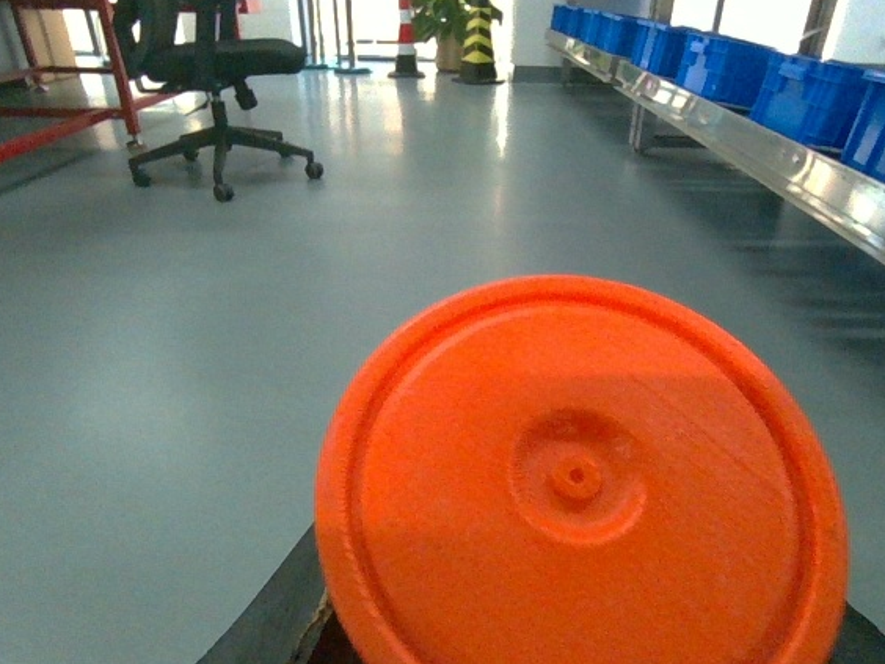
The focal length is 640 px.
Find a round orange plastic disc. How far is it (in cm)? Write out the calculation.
Position in the image: (578, 509)
Edge pixels: (317, 496), (837, 496)
Apparent size = 837 - 317 = 520 px
Actual size: about 5.2 cm
Depth = focal length * actual size / apparent size = 640 * 5.2 / 520 = 6.4 cm
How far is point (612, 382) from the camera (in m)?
0.06
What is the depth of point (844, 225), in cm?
107.5
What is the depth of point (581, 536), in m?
0.06
